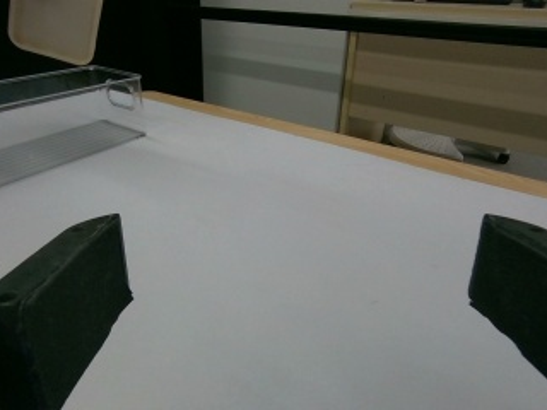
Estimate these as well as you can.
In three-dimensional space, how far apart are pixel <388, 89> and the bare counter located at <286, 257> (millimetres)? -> 1314 millimeters.
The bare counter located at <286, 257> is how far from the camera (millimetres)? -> 269 millimeters.
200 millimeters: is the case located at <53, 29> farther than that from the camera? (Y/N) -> Y.
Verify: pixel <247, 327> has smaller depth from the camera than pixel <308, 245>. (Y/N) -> Y.
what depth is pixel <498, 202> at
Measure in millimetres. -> 346 millimeters.
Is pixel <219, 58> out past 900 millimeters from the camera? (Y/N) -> Y.
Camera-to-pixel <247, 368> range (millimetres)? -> 190 millimeters.
